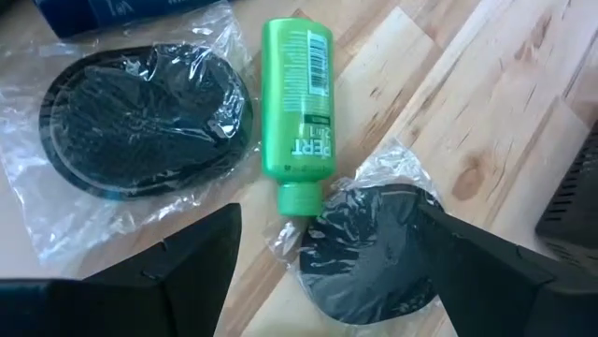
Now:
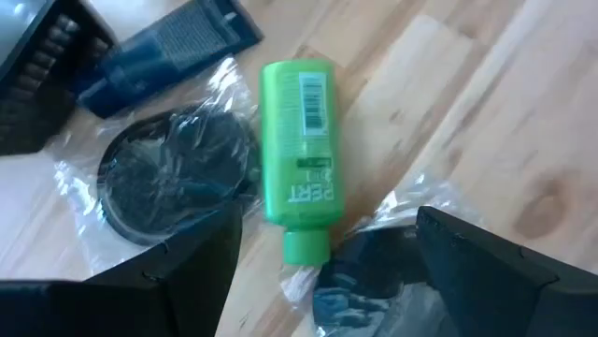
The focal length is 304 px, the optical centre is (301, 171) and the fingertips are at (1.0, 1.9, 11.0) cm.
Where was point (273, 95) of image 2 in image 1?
[277, 50]
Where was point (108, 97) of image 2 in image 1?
[76, 11]
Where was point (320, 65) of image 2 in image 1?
[324, 30]
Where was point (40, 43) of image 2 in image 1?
out of view
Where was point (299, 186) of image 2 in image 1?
[303, 140]
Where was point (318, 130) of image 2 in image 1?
[320, 90]
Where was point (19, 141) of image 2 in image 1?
out of view
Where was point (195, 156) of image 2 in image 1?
[183, 99]
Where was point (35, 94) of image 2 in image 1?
out of view
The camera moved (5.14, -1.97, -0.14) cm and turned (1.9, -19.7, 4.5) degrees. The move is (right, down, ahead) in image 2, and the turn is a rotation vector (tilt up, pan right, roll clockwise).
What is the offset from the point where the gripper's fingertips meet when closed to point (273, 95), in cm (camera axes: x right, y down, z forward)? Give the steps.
Match in image 1: (277, 50)
Lens distortion: small
Without the rotation = (277, 50) rotated by (-1.9, 19.7, -4.5) degrees = (374, 57)
Shift in x = 374 - 273 = 101 px
Pixels from centre = 374 - 301 = 73 px
Depth = (focal length · move right - pixels from centre · move ahead) / shift = (304 · 5.14 - 73 · (-0.14)) / 101 = (1562.56 - (-10.22)) / 101 = 1572.78 / 101 = 15.6 cm
Right of the camera = (x - centre x) · depth / focal length = (273 - 301) · 15.6 / 304 = -1.4 cm
Down from the camera = (y - centre y) · depth / focal length = (95 - 171) · 15.6 / 304 = -3.9 cm
Offset = (right, down, depth) - fingertips = (-1.4, -3.9, 15.6) - (1.0, 1.9, 11.0) = (-2.4, -5.8, 4.6) cm
If I closed now, would that point be between the fingertips? no
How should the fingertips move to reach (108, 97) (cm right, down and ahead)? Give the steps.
Match in image 1: (76, 11)
Lens distortion: small
Without the rotation = (76, 11) rotated by (-1.9, 19.7, -4.5) degrees = (202, 60)
Shift in x = 202 - 108 = 94 px
Pixels from centre = 202 - 301 = -99 px
Depth = (focal length · move right - pixels from centre · move ahead) / shift = (304 · 5.14 - (-99) · (-0.14)) / 94 = (1562.56 - 13.86) / 94 = 1548.7 / 94 = 16.5 cm
Right of the camera = (x - centre x) · depth / focal length = (108 - 301) · 16.5 / 304 = -10.5 cm
Down from the camera = (y - centre y) · depth / focal length = (97 - 171) · 16.5 / 304 = -4.0 cm
Offset = (right, down, depth) - fingertips = (-10.5, -4.0, 16.5) - (1.0, 1.9, 11.0) = (-11.5, -5.9, 5.5) cm
If I closed now, would that point be between the fingertips? no
